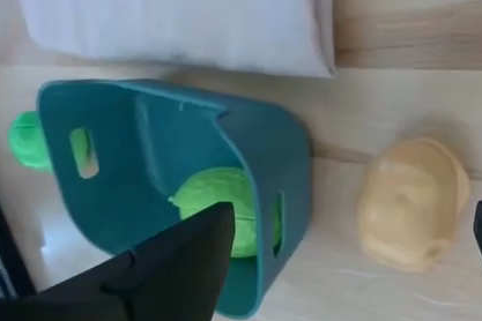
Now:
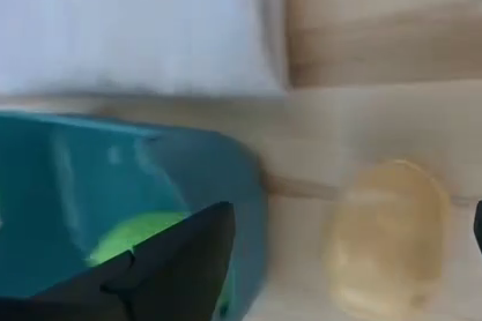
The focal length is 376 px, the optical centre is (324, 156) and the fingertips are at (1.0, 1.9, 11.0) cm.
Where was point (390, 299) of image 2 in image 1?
[407, 251]
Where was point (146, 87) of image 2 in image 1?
[214, 63]
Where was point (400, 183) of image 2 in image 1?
[423, 158]
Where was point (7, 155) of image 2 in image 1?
[100, 114]
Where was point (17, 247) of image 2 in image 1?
[111, 186]
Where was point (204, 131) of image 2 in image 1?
[262, 102]
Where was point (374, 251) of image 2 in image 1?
[398, 213]
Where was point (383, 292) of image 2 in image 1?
[402, 245]
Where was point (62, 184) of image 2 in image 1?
[144, 138]
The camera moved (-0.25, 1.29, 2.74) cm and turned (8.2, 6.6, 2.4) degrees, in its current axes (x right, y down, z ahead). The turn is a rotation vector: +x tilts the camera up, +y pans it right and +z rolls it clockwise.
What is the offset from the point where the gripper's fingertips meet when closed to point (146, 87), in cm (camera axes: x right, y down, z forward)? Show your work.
Match in image 1: (214, 63)
Lens distortion: small
Corrected for the turn = (214, 63) rotated by (-8.2, -6.6, -2.4) degrees = (166, 122)
Disparity in y = 122 - 87 = 35 px
Pixels from centre = 122 - 156 = -34 px
Depth = (focal length * move down - pixels from centre * move ahead) / disparity = (376 * 1.29 - (-34) * 2.74) / 35 = (485.04 - (-93.16)) / 35 = 578.2 / 35 = 16.5 cm
Right of the camera = (x - centre x) * depth / focal length = (146 - 324) * 16.5 / 376 = -7.8 cm
Down from the camera = (y - centre y) * depth / focal length = (87 - 156) * 16.5 / 376 = -3.0 cm
Offset = (right, down, depth) - fingertips = (-7.8, -3.0, 16.5) - (1.0, 1.9, 11.0) = (-8.8, -4.9, 5.5) cm
Would closing now pinch that exact spot? no
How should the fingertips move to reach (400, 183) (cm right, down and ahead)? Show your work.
Match in image 1: (423, 158)
Lens distortion: small
Corrected for the turn = (423, 158) rotated by (-8.2, -6.6, -2.4) degrees = (380, 208)
Disparity in y = 208 - 183 = 25 px
Pixels from centre = 208 - 156 = 52 px
Depth = (focal length * move down - pixels from centre * move ahead) / disparity = (376 * 1.29 - 52 * 2.74) / 25 = (485.04 - 142.48) / 25 = 342.56 / 25 = 13.7 cm
Right of the camera = (x - centre x) * depth / focal length = (400 - 324) * 13.7 / 376 = 2.8 cm
Down from the camera = (y - centre y) * depth / focal length = (183 - 156) * 13.7 / 376 = 1.0 cm
Offset = (right, down, depth) - fingertips = (2.8, 1.0, 13.7) - (1.0, 1.9, 11.0) = (1.8, -0.9, 2.7) cm
Would closing now pinch that exact spot? no
